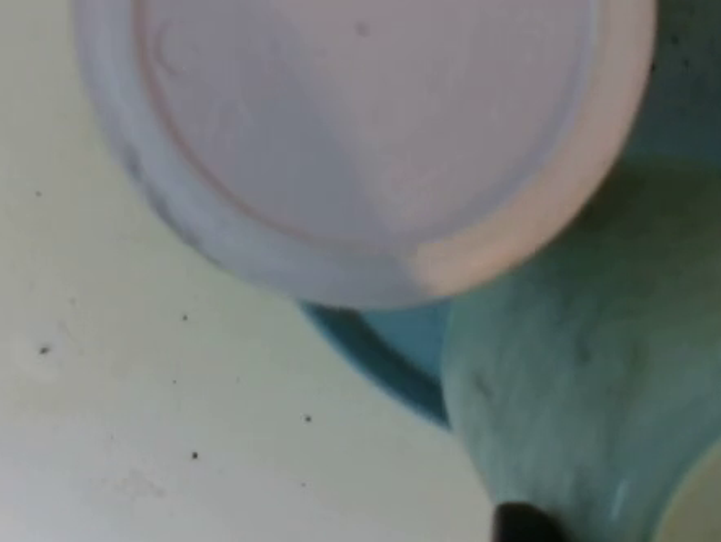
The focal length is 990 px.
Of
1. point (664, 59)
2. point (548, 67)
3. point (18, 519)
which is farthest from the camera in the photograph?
point (18, 519)

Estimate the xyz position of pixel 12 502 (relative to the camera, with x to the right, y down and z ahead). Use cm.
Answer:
(-9.4, 6.3, 27.2)

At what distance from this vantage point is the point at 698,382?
10.6cm

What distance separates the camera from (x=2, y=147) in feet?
0.84

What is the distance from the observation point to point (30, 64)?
0.831ft

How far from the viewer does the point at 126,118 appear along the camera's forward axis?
11.3 centimetres

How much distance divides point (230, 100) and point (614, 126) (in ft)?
0.14

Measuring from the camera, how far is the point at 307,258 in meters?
0.11

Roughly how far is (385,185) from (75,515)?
0.19m

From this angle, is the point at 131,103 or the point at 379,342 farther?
the point at 379,342

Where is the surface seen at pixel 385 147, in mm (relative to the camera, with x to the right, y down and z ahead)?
(3, -14, 112)

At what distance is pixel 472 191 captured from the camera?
11.2 cm

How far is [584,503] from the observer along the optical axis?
11.0cm

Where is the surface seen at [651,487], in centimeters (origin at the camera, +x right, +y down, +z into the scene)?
(3.1, 2.3, 10.3)

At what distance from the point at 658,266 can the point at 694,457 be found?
0.03m

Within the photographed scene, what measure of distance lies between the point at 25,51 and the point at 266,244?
0.16 m

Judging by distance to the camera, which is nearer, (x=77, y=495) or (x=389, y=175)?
(x=389, y=175)

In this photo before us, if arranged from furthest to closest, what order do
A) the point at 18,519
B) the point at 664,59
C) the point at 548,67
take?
the point at 18,519 > the point at 664,59 > the point at 548,67

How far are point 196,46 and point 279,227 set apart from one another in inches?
0.85

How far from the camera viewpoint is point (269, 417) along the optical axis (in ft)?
0.85

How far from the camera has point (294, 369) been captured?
0.846 ft

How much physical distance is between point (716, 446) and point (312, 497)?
0.17m
